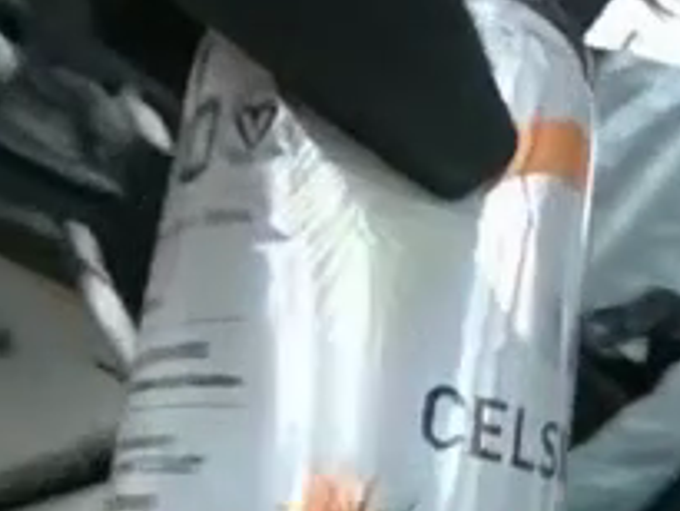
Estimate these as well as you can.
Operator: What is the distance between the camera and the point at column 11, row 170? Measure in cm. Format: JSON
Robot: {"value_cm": 300.1}
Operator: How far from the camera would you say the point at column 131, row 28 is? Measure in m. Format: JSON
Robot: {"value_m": 0.201}
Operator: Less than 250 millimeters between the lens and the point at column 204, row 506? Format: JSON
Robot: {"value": true}
